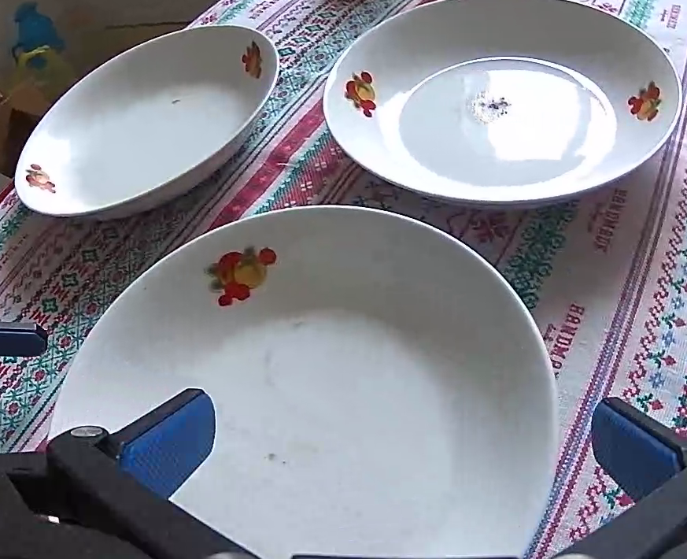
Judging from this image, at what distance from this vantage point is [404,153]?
29.5cm

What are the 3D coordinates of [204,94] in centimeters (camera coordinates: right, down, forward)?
(-9.7, -12.5, 38.1)

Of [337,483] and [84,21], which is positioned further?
[84,21]

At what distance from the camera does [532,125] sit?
285 millimetres

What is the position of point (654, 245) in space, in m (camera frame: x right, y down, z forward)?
(0.135, -0.014, 0.230)

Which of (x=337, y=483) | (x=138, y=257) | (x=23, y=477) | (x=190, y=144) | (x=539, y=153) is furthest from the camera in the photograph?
(x=190, y=144)

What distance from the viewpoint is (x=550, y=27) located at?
0.313m

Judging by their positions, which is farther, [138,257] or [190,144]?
[190,144]

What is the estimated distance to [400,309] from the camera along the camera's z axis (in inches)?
8.94

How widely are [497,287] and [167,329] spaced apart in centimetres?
13.6

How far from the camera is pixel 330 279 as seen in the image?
24.1 centimetres

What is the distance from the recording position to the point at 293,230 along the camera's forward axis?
243 mm

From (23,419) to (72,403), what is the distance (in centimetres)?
6.7

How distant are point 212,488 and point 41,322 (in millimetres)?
150

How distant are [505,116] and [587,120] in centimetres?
4.4

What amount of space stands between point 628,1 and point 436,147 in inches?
8.60

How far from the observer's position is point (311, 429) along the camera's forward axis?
21.6cm

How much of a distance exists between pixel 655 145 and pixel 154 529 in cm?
24.1

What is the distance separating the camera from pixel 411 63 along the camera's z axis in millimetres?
328

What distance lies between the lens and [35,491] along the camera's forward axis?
8.4 centimetres

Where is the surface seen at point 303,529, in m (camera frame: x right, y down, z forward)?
(-0.015, 0.086, 0.189)

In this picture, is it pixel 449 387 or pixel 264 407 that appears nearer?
pixel 449 387

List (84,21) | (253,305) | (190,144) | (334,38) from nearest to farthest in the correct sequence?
(253,305) → (190,144) → (334,38) → (84,21)
